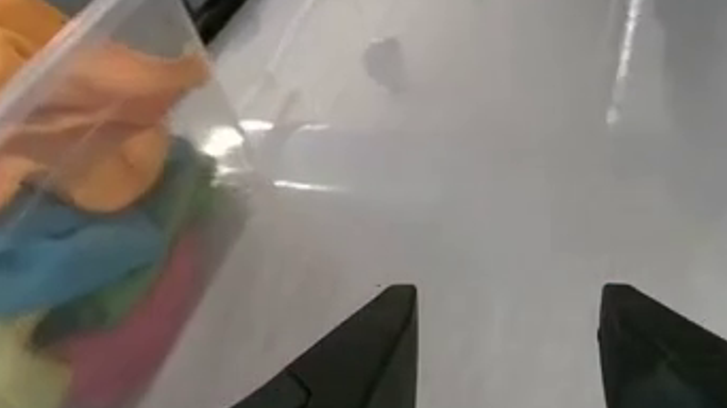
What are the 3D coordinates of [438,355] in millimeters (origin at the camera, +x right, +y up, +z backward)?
(34, -67, -304)

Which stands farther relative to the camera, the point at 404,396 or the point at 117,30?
the point at 117,30

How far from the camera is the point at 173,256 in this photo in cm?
36.3

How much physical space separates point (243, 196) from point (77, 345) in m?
0.128

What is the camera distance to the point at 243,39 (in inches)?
22.80

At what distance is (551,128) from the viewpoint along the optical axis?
1.242 ft

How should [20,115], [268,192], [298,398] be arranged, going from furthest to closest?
[268,192], [20,115], [298,398]

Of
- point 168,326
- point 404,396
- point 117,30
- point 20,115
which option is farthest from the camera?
point 168,326

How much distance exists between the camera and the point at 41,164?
0.959 feet

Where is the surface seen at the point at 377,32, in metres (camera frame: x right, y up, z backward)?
(0.012, 0.127, -0.514)

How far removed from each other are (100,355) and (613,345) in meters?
0.282

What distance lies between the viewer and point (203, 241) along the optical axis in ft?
1.251

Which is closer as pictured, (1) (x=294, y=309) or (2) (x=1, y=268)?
(2) (x=1, y=268)

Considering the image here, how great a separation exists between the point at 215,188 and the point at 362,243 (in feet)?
0.285

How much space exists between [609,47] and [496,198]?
0.443ft

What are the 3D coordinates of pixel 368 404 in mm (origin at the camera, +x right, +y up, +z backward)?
(1, -19, -67)

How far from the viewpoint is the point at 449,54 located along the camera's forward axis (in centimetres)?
46.4

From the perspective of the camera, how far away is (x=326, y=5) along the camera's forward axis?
0.575 meters

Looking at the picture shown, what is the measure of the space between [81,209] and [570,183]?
0.229 metres

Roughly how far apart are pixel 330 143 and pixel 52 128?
181 mm

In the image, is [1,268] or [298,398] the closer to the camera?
[298,398]

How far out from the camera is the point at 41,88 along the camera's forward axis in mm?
270

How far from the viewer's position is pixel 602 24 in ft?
1.406
